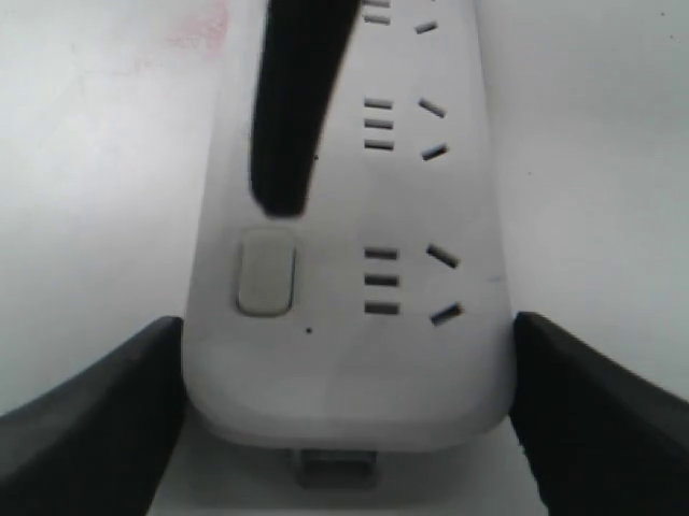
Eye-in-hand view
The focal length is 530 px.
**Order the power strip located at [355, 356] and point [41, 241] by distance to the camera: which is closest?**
The power strip located at [355, 356], by the look of it.

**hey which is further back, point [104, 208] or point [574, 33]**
My answer is point [574, 33].

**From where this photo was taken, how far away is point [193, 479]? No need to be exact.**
About 12 centimetres.

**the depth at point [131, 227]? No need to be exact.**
Around 14 centimetres.

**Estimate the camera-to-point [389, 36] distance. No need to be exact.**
I'd estimate 14 centimetres.

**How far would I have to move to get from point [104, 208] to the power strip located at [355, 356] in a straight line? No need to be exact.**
About 8 centimetres.

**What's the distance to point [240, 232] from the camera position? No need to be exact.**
Estimated at 11 centimetres.

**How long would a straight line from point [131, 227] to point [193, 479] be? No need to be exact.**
Just about 7 centimetres.

